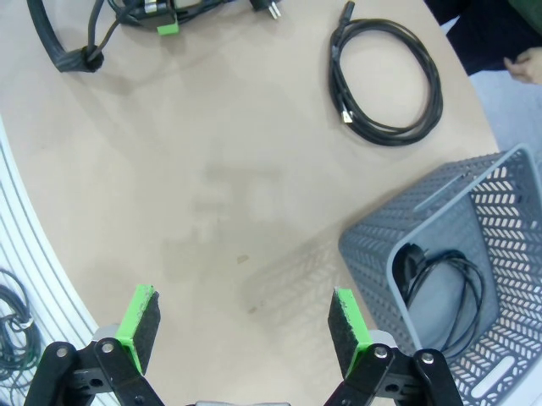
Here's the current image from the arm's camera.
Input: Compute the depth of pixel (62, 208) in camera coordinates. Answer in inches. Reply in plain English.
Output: From where the picture was taken, pixel (62, 208) is about 11.4 in away.
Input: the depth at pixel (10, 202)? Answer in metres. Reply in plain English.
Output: Pixel (10, 202) appears at a camera distance of 0.402 m.
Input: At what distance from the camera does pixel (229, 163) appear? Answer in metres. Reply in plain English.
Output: The z-distance from the camera to pixel (229, 163) is 0.315 m.
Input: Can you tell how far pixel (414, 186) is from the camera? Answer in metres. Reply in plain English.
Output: Looking through the camera, pixel (414, 186) is about 0.342 m away.
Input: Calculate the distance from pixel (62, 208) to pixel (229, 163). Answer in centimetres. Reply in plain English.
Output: The estimated distance from pixel (229, 163) to pixel (62, 208) is 19.7 cm.
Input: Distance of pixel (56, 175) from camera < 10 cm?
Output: Nope.
